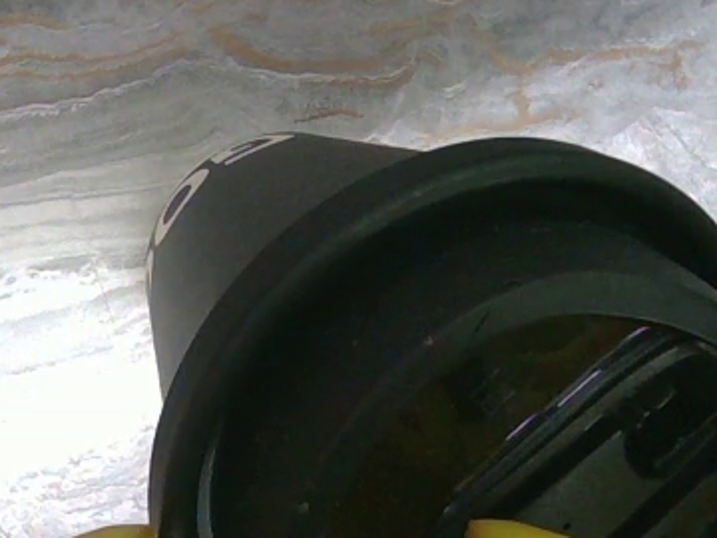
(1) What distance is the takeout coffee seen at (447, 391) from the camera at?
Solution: 3.4 inches
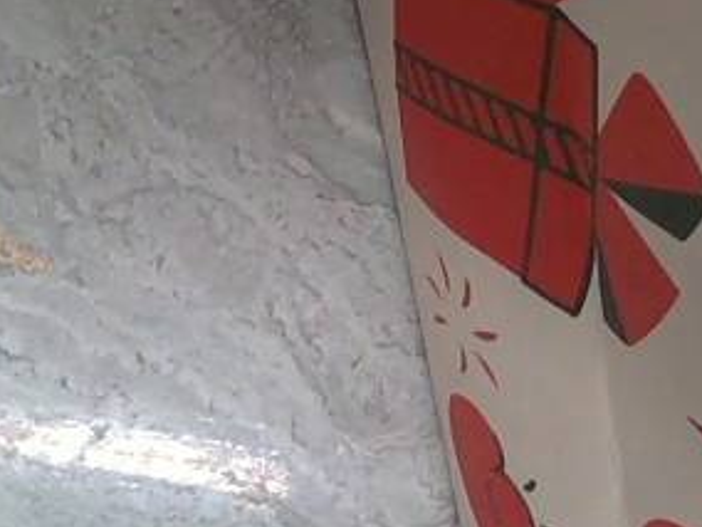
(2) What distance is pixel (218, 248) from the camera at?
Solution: 6.8 inches
